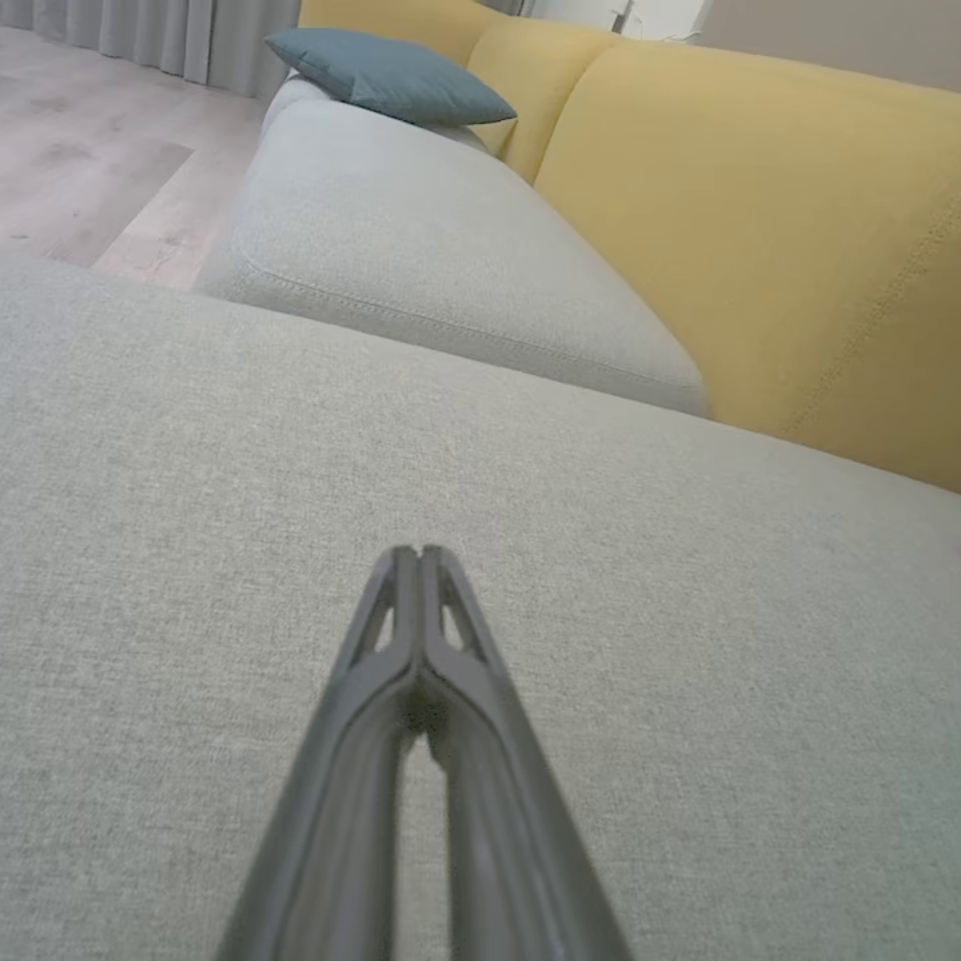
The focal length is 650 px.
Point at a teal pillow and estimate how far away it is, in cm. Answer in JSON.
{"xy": [382, 75], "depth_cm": 147.0}
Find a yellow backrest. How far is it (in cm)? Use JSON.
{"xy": [874, 238], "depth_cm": 61.1}
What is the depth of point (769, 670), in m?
0.272
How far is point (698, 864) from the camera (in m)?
0.201
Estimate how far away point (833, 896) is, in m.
0.206
